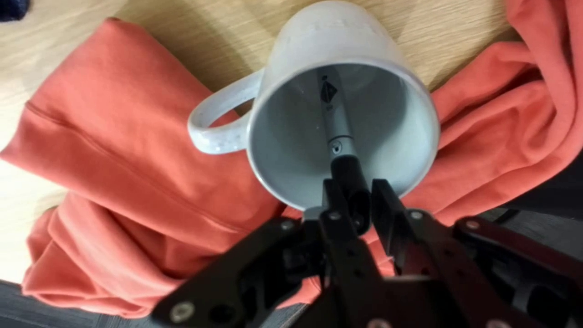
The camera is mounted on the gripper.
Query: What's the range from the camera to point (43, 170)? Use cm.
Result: Estimated at 25.1 centimeters.
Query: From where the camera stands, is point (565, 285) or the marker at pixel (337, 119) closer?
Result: point (565, 285)
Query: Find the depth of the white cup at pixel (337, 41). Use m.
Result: That's 0.146 meters.
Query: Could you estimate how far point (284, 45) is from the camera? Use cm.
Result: Depth: 17.1 centimeters.
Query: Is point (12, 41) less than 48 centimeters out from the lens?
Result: yes
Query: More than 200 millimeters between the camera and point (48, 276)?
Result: yes
